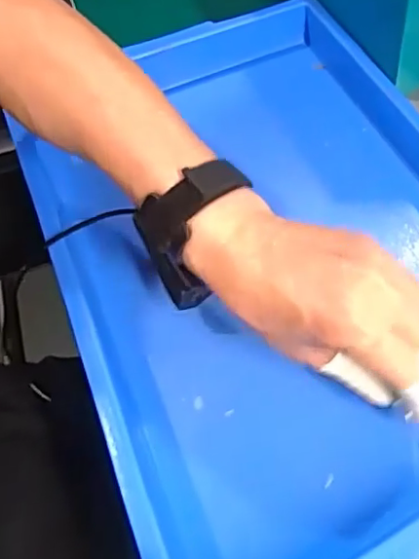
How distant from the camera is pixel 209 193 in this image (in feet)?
1.040

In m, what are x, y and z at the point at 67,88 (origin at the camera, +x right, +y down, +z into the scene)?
(-0.078, -0.108, 0.326)

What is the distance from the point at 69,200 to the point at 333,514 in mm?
294

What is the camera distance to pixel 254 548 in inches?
13.33

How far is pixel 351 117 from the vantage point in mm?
480

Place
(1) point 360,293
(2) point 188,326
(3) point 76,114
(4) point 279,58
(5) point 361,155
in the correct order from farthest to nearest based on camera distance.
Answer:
(4) point 279,58, (5) point 361,155, (2) point 188,326, (3) point 76,114, (1) point 360,293

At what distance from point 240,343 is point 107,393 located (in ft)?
0.281

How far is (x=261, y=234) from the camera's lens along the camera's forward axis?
0.318 m

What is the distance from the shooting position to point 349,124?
1.561 ft

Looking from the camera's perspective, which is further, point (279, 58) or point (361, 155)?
point (279, 58)

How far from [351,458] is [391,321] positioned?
0.105 m

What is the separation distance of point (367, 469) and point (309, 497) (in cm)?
3.6

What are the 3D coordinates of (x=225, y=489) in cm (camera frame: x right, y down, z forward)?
(1.3, 11.7, 35.6)

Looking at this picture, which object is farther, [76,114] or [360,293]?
[76,114]

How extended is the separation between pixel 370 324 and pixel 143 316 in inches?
6.75

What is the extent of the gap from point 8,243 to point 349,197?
607mm

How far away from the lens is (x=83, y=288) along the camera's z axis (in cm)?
40.4

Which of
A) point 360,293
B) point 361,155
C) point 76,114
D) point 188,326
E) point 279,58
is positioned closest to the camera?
point 360,293

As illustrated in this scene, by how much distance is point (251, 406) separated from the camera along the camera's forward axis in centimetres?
37.6

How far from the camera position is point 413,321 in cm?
29.6

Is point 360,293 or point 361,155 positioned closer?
point 360,293

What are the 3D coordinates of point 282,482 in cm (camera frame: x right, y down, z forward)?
(4.5, 11.4, 35.3)

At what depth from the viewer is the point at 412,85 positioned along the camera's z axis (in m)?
0.452
